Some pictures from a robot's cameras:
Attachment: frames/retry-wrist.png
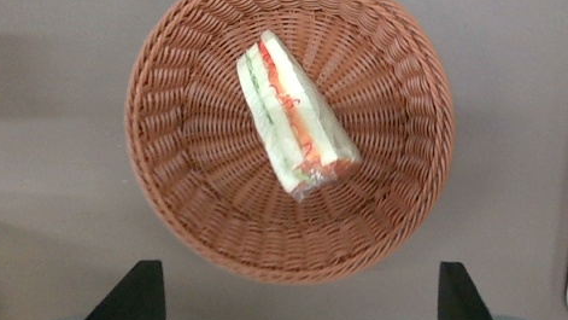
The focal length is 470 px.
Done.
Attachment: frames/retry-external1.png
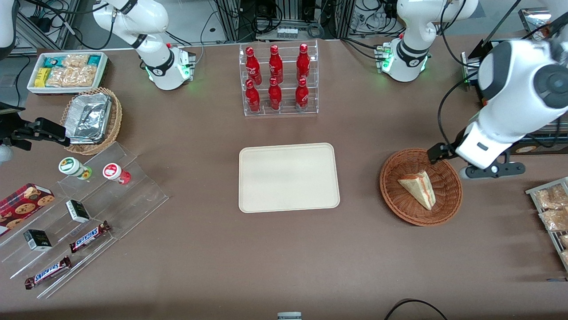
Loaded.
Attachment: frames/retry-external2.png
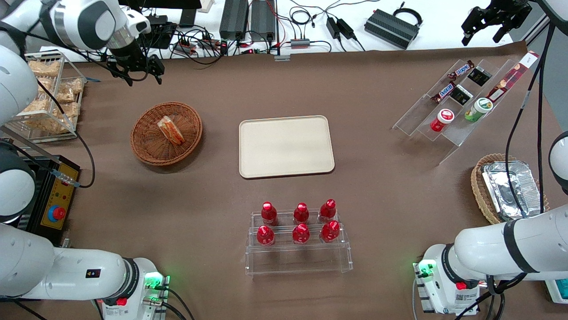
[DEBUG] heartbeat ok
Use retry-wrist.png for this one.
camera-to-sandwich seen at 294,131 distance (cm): 36
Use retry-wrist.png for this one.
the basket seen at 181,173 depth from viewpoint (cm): 46
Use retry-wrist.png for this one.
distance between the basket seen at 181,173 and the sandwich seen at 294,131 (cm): 16
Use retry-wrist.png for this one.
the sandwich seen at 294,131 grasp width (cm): 6
